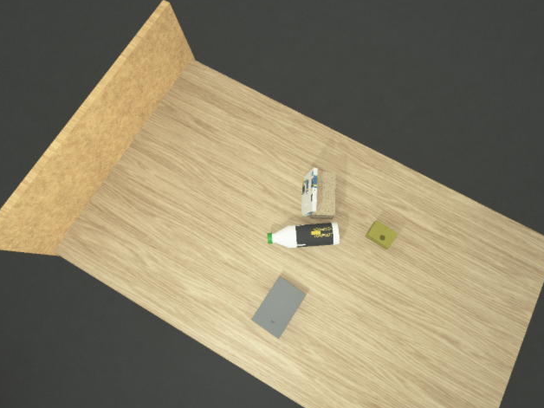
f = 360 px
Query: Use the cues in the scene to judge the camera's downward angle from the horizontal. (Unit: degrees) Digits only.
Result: 78
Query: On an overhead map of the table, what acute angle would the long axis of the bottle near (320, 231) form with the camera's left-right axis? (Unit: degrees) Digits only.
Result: 3
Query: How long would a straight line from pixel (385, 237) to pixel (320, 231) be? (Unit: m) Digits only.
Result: 0.183
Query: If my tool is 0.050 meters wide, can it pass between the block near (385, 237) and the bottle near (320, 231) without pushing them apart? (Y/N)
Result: Y
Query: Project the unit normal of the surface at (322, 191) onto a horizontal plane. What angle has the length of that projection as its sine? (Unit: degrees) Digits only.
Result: 0
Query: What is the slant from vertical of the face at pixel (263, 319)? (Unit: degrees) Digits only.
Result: 90
